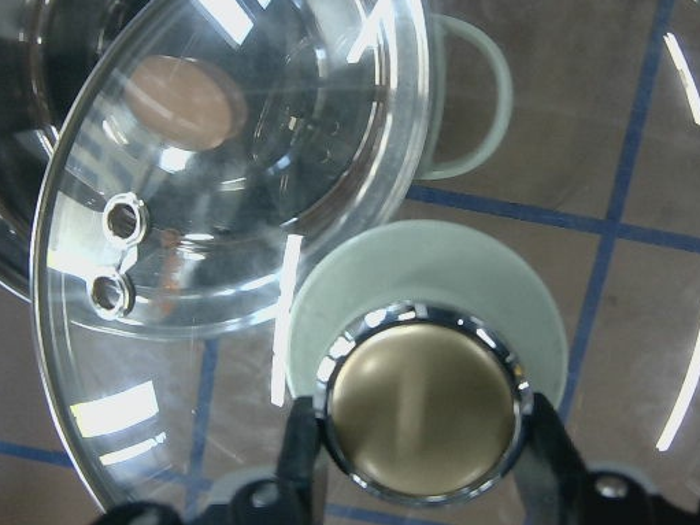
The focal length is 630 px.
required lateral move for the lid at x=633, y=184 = Right
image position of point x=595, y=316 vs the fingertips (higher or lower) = Higher
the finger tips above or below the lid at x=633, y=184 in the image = Below
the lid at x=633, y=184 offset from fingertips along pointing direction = 248 millimetres
